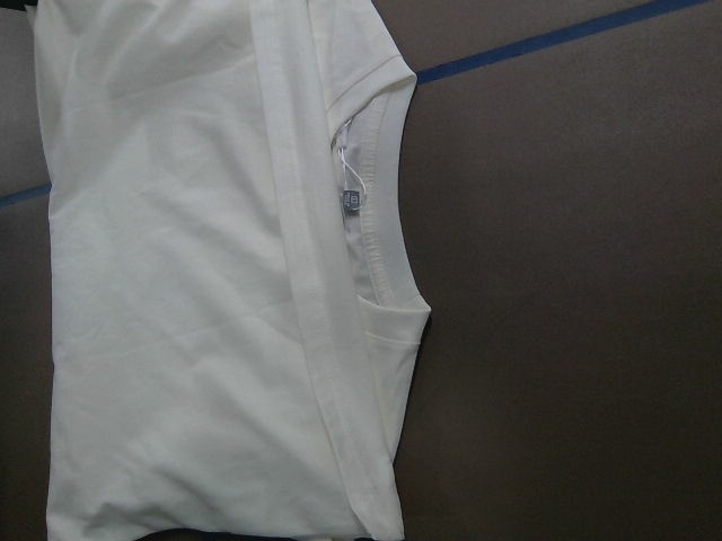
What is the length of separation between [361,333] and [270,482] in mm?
120

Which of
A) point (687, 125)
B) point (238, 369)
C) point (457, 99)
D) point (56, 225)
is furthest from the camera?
point (56, 225)

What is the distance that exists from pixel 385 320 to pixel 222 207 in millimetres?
163

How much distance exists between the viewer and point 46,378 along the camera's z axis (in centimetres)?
45.4

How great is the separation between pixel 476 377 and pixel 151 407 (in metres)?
0.25

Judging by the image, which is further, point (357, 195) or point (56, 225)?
point (56, 225)

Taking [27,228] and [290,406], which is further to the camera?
[27,228]

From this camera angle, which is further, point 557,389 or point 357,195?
point 357,195

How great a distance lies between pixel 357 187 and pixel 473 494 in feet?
0.69

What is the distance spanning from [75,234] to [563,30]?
42.3 centimetres

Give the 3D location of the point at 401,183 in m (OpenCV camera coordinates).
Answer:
(0.027, -0.059, 0.359)

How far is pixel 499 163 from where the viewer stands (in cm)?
33.4

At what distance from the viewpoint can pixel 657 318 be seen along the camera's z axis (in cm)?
28.7

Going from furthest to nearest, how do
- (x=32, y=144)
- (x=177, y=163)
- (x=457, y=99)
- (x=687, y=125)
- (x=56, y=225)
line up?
(x=32, y=144), (x=56, y=225), (x=177, y=163), (x=457, y=99), (x=687, y=125)

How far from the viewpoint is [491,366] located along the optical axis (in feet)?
1.04

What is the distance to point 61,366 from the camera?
44.8 cm

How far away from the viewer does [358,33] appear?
38.6 centimetres

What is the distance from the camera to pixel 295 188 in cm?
37.7

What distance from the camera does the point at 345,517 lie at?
331mm

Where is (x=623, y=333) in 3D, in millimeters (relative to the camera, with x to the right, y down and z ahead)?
(146, 36, 292)

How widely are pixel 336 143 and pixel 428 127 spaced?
6.7 centimetres

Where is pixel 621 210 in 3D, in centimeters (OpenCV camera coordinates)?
(15.0, -3.4, 30.3)

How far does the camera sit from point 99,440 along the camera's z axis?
0.41 m
